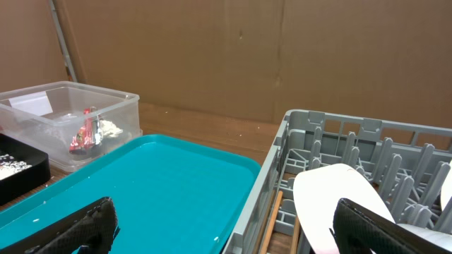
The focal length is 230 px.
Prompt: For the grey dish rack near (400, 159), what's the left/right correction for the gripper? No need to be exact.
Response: Right by 0.24 meters

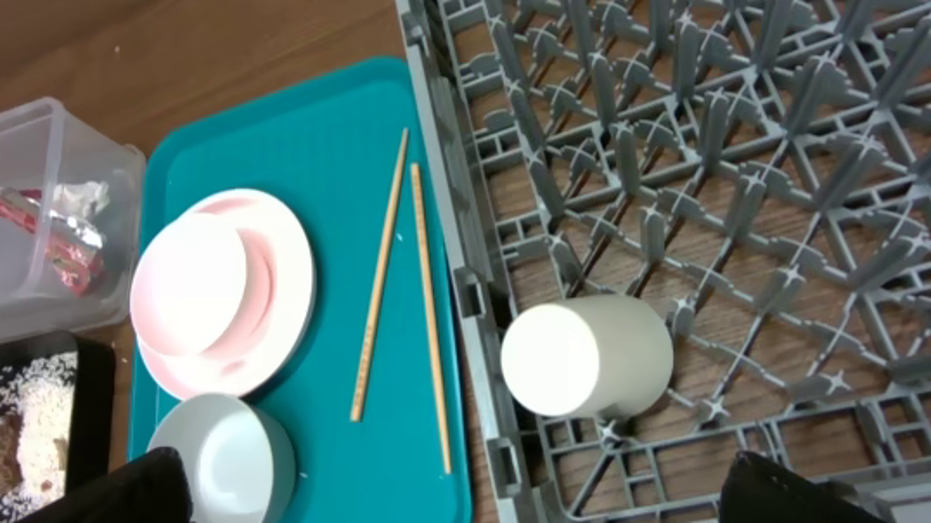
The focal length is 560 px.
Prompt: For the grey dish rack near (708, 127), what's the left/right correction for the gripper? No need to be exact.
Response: Right by 0.15 meters

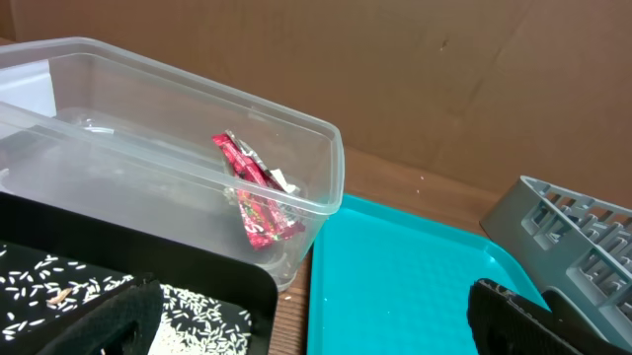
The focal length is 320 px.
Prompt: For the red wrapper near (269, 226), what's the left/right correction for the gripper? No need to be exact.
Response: Left by 0.04 meters

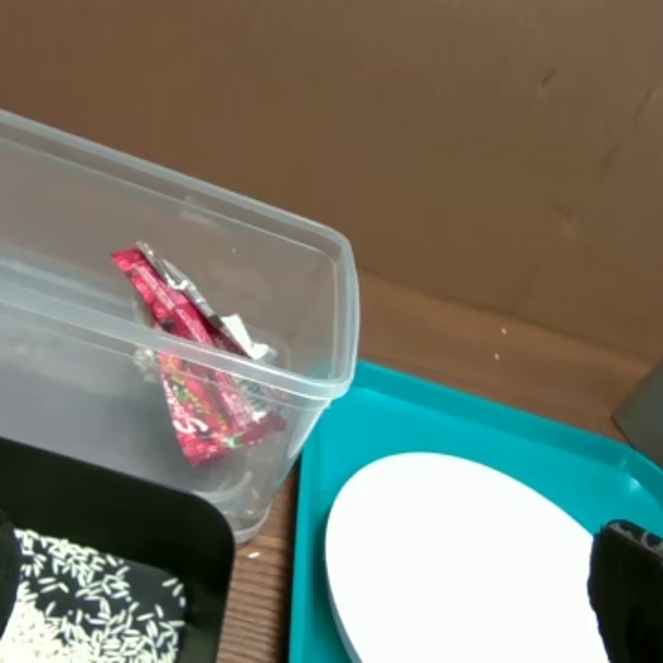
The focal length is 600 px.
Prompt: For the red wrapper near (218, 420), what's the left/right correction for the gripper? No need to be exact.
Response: Left by 0.04 meters

